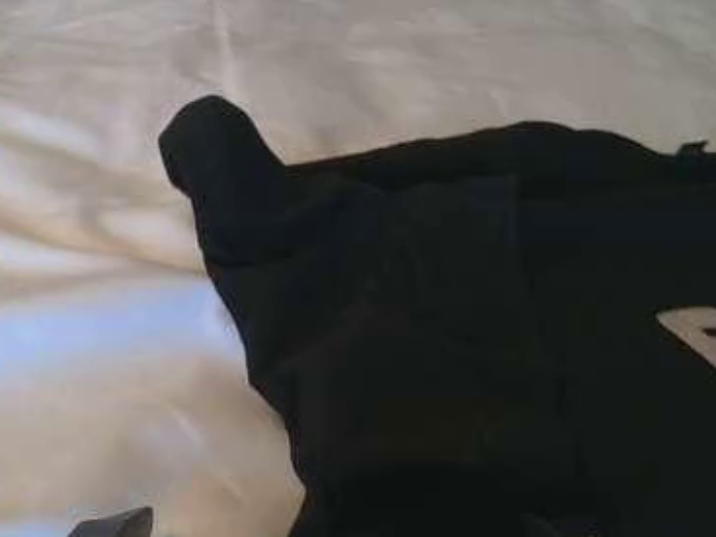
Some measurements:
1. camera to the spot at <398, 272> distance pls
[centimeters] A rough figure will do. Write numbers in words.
Twenty-eight centimetres.
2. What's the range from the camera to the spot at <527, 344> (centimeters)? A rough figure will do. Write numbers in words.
Twenty-seven centimetres.
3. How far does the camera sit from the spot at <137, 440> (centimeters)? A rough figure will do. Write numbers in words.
Twenty-three centimetres.
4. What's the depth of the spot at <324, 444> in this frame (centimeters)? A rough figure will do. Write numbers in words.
Twenty-two centimetres.
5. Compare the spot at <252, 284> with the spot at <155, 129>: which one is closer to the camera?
The spot at <252, 284>.
